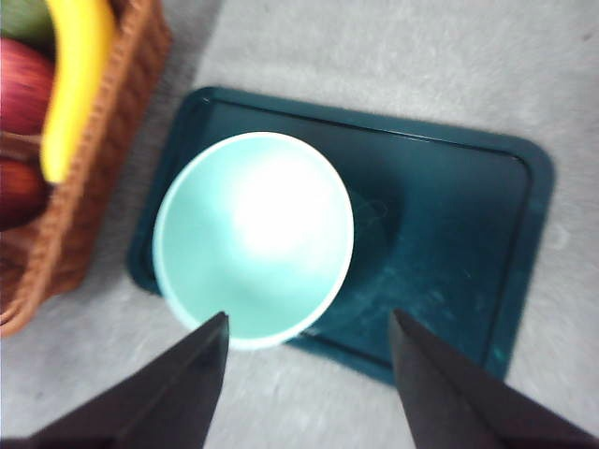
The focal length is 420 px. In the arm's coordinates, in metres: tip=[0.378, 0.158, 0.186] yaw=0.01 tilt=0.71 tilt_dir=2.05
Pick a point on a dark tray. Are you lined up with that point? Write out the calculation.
Dark tray: pixel (450, 200)
Where the gripper would land if it went straight down: (393, 329)
Gap right in the picture ≈ 0.039 m
Gap up in the picture ≈ 0.078 m
Picture right, in the arm's axes = (cos(yaw), sin(yaw)) = (cos(0.01), sin(0.01)) = (1.000, 0.010)
Picture up, in the arm's axes = (-sin(yaw), cos(yaw)) = (-0.010, 1.000)
Move = gap right × picture right + gap up × picture up = 0.039 × (1.000, 0.010) + 0.078 × (-0.010, 1.000) = (0.038, 0.078) m
New position = tip + move = (0.378, 0.158) + (0.038, 0.078) = (0.416, 0.236) m
Distance to move = √(0.038² + 0.078²) = 0.087 m
Lined up (within 0.02 m)? 0.087 ≥ 0.02, so no
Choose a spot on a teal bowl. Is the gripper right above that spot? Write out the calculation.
Teal bowl: pixel (253, 243)
Where the gripper would land if it went straight down: (393, 329)
Gap right in the picture ≈ -0.094 m
Gap up in the picture ≈ 0.057 m
Picture right, in the arm's axes = (cos(yaw), sin(yaw)) = (cos(0.01), sin(0.01)) = (1.000, 0.010)
Picture up, in the arm's axes = (-sin(yaw), cos(yaw)) = (-0.010, 1.000)
Move = gap right × picture right + gap up × picture up = -0.094 × (1.000, 0.010) + 0.057 × (-0.010, 1.000) = (-0.095, 0.056) m
New position = tip + move = (0.378, 0.158) + (-0.095, 0.056) = (0.283, 0.214) m
Distance to move = √((-0.095)² + 0.056²) = 0.110 m
Lined up (within 0.02 m)? 0.110 ≥ 0.02, so no
